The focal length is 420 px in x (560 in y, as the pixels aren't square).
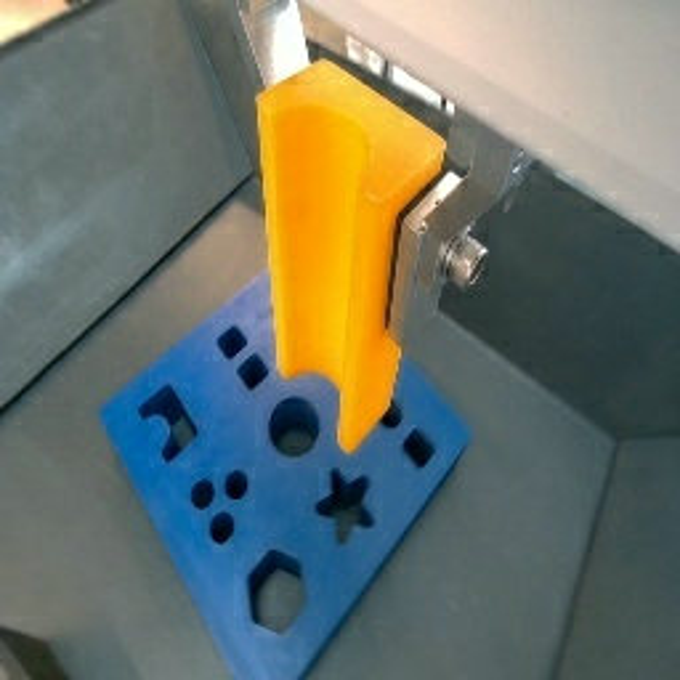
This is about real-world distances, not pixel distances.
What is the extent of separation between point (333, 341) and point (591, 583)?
31.4 centimetres

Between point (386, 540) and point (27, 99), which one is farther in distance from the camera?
point (27, 99)

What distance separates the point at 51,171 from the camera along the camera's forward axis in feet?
1.409

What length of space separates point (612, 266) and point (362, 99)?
0.329 metres

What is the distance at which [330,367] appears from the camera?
0.179m

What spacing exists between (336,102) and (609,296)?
0.345 m

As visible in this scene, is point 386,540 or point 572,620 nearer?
point 386,540

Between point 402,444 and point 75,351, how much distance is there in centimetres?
34.6

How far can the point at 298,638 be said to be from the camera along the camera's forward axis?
0.283 meters

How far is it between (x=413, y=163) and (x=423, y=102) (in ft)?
1.059

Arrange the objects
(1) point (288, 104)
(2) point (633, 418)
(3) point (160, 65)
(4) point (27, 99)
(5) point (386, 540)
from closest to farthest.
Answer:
1. (1) point (288, 104)
2. (5) point (386, 540)
3. (2) point (633, 418)
4. (4) point (27, 99)
5. (3) point (160, 65)

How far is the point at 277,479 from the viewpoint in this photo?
0.332 m

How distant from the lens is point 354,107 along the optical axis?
0.118m

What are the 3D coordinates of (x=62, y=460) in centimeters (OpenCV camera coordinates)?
(-25.2, 8.5, 38.3)

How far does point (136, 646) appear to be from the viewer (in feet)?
1.052

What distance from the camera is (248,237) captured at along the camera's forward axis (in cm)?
51.3

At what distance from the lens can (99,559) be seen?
34.7 cm

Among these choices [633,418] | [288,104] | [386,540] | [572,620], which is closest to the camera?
[288,104]

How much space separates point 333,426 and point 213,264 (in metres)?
0.236

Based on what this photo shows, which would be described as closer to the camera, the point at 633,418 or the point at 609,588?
the point at 609,588

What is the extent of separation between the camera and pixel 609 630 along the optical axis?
12.27 inches

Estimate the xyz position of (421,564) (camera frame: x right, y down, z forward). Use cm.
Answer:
(7.6, 14.5, 35.4)

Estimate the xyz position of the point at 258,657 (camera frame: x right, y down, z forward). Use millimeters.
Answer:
(-49, 161, 277)
